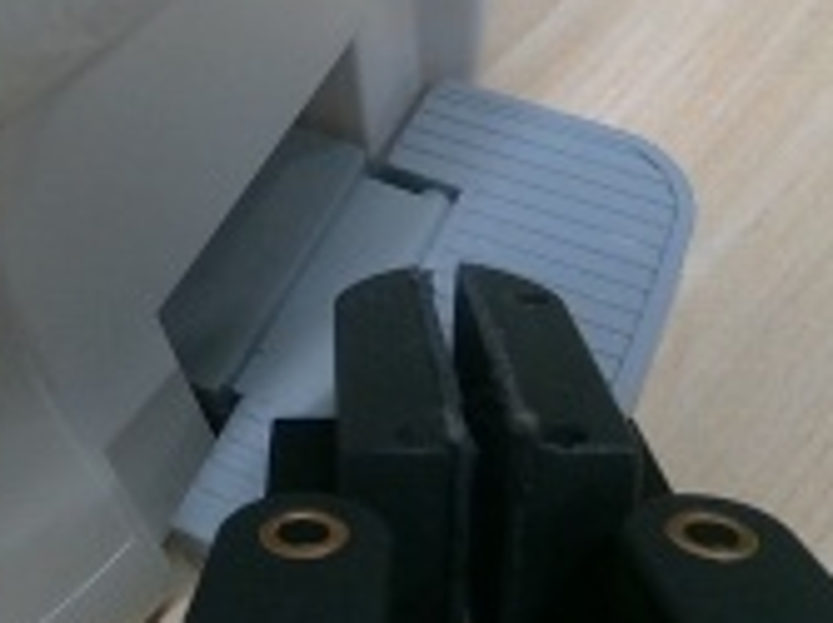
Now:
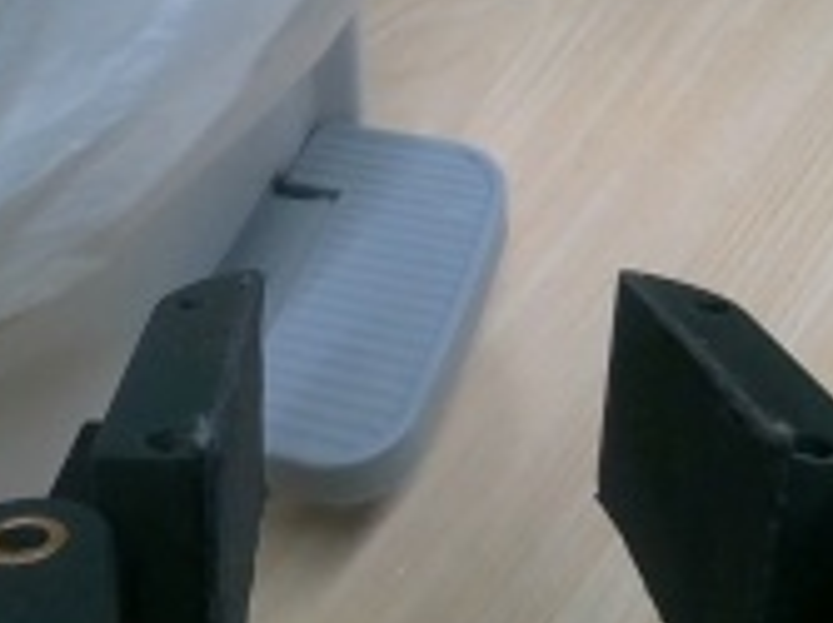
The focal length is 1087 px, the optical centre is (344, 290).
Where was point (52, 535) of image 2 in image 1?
on the gripper
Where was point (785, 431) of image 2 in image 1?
on the gripper
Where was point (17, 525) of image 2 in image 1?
on the gripper
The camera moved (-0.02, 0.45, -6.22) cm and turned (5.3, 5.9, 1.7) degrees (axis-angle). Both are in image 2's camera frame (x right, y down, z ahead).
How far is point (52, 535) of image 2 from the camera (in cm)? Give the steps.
In image 1: it moves with the camera, so can't triangulate
Depth by eye ≈ 7.2 cm
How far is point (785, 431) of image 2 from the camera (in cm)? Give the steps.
In image 1: it moves with the camera, so can't triangulate
Depth by eye ≈ 7.3 cm
